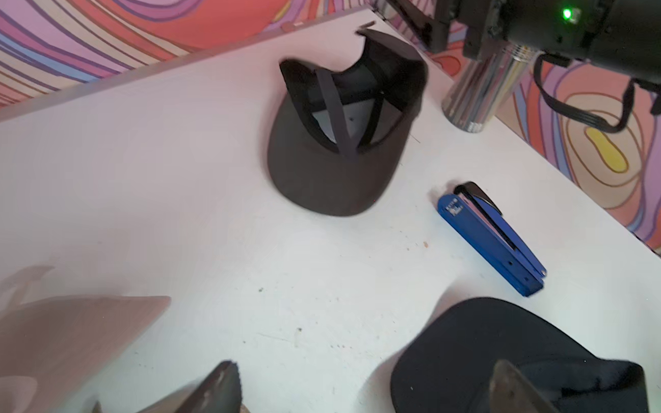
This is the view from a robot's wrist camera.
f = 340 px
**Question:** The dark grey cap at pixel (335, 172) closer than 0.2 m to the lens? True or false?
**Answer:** False.

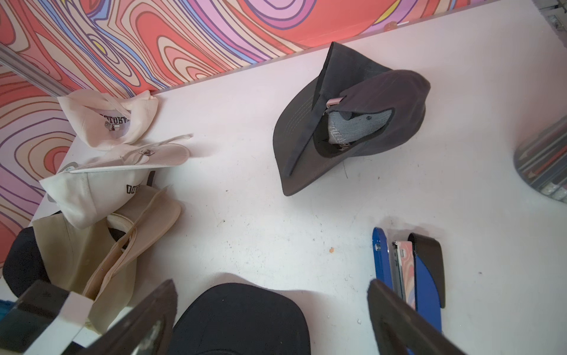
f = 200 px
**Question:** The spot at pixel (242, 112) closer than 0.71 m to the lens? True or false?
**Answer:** True.

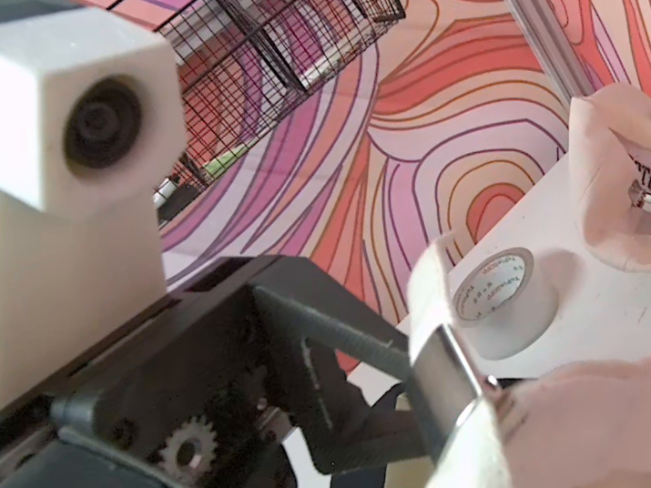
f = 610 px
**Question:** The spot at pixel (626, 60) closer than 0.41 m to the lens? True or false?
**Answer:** False.

